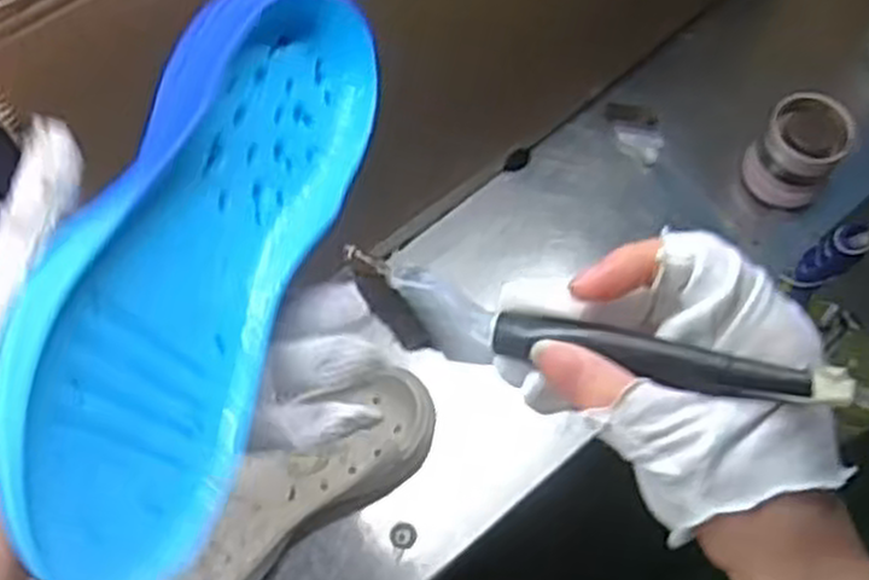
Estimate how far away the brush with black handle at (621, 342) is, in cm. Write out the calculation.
Opposite edges: (354, 277), (852, 403)
True size: about 16.7 cm
Size in pixels = sqrt((852 - 354)^2 + (403 - 277)^2) = 514 px
Focal length: about 930 px
Distance = focal length * true size / size in pixels = 930 * 16.7 / 514 = 30.2 cm
